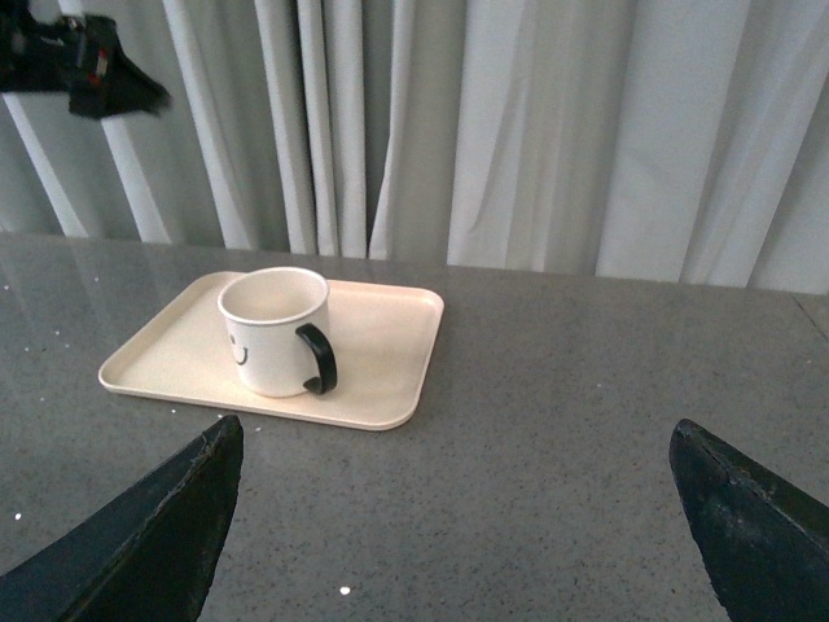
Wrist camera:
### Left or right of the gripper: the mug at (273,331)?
Left, judging by the image.

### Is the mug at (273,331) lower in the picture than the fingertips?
No.

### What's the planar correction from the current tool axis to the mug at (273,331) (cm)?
Shift 12.4 cm to the left and 15.1 cm down.

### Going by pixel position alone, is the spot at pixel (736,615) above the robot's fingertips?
No.

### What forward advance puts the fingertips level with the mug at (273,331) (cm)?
I'd say 28.3 cm.

